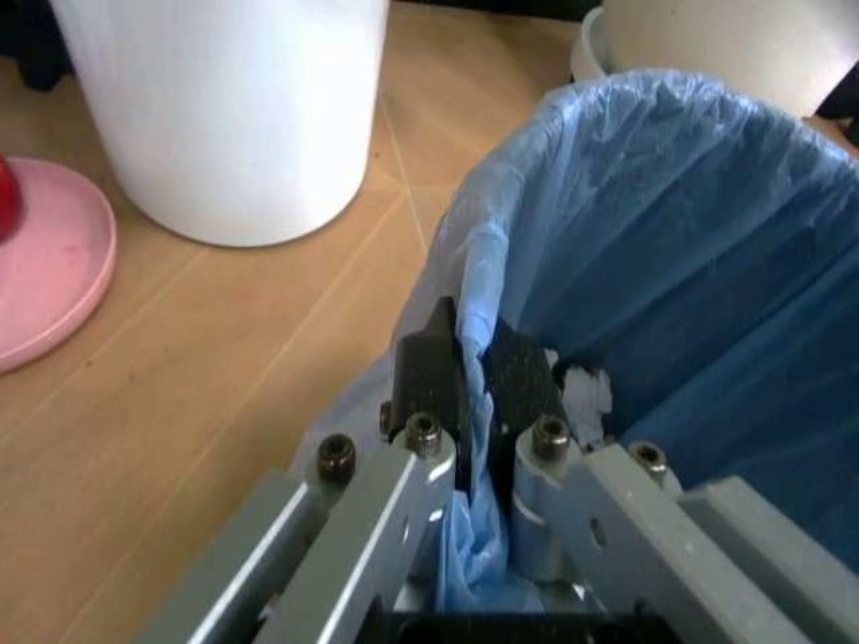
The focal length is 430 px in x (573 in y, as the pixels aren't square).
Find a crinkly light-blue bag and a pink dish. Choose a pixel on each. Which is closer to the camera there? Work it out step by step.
Crinkly light-blue bag: at (663, 227), depth ≈ 20.6 cm
Pink dish: at (58, 260), depth ≈ 46.2 cm
Depths: 20.6 < 46.2
Closer to the camera: crinkly light-blue bag
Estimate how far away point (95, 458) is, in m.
0.394
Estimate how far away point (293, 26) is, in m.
0.393
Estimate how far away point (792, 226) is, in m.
0.189
